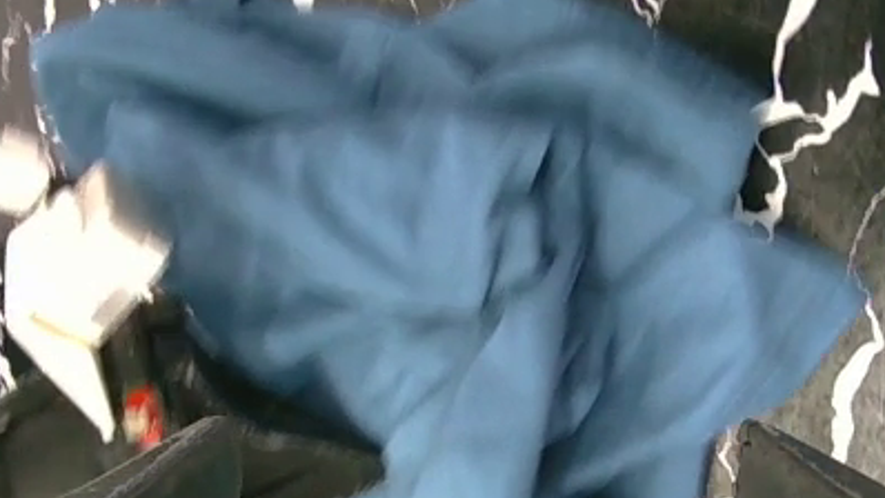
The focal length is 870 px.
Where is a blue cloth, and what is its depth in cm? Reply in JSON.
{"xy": [474, 301], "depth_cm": 28.1}
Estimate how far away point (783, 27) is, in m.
0.248
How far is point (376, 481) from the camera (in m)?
0.357
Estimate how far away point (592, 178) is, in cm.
26.7
